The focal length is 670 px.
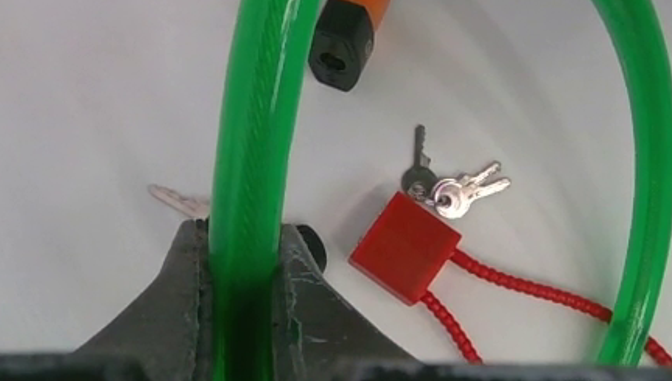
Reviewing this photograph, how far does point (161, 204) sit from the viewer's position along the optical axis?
286 millimetres

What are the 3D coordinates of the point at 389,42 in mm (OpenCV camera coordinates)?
(23, -66, 299)

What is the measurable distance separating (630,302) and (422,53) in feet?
0.421

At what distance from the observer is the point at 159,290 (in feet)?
0.329

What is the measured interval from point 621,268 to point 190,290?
8.64 inches

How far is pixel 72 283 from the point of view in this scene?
0.916 feet

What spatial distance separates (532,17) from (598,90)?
1.65 inches

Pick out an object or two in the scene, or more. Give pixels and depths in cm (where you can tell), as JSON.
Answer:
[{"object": "red padlock", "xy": [405, 248], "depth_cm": 26.2}, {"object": "green cable", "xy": [271, 92]}]

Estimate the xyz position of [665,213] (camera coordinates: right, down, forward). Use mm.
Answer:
(101, 7, 220)

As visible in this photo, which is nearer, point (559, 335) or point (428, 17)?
point (559, 335)

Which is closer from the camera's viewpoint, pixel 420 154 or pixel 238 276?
pixel 238 276

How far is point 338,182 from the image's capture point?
0.286 meters

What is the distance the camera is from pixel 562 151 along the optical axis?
286 mm

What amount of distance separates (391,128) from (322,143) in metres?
0.030

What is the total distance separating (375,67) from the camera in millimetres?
296

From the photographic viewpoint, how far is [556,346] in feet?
0.883

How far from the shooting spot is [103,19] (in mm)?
307

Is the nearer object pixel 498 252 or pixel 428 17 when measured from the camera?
pixel 498 252
